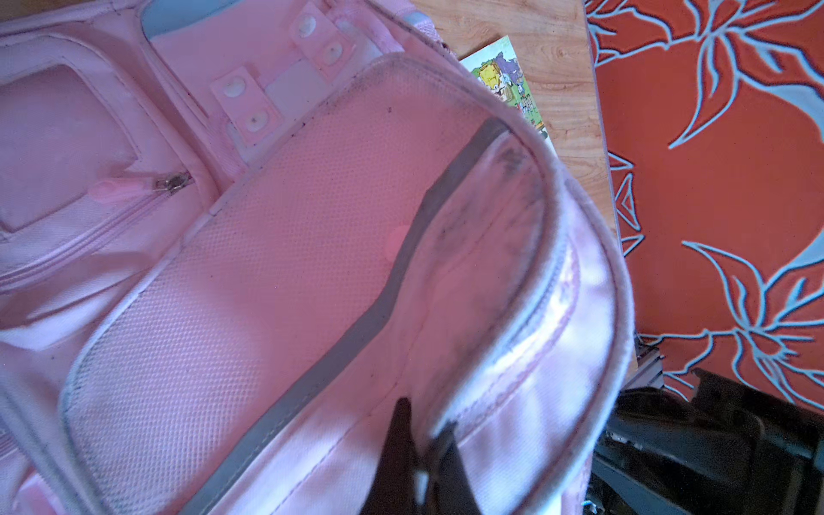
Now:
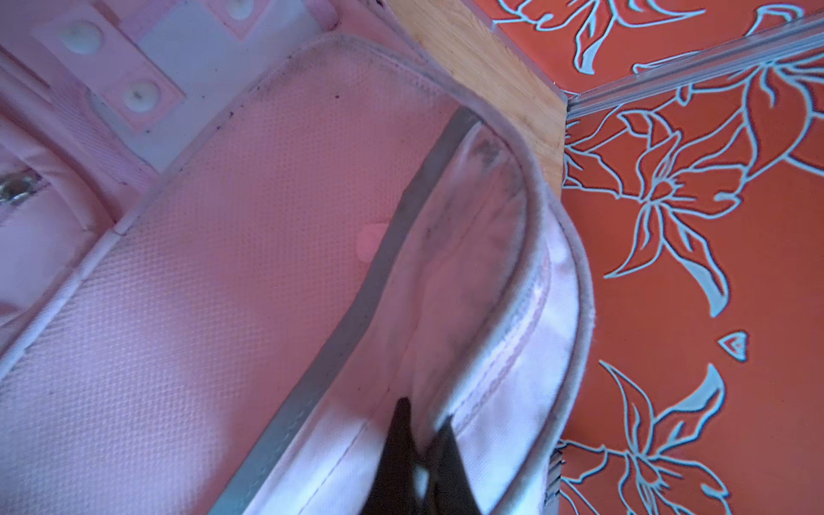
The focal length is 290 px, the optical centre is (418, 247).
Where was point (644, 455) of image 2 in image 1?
[758, 327]
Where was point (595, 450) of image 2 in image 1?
[697, 337]
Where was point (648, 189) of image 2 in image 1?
[706, 19]
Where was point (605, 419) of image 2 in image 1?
[702, 302]
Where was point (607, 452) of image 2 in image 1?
[711, 335]
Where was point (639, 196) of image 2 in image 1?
[695, 33]
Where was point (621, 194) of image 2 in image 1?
[671, 41]
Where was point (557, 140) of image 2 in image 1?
[573, 12]
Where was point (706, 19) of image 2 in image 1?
out of view
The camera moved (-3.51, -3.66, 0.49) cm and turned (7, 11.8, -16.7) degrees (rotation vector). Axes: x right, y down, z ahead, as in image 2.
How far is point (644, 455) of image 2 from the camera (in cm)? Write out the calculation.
Match in image 1: (758, 327)
Lens distortion: small, but non-square pixels can throw off triangulation
Depth ≈ 53.3 cm
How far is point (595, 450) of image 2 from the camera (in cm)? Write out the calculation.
Match in image 1: (697, 337)
Lens distortion: small, but non-square pixels can throw off triangulation
Depth ≈ 59.2 cm
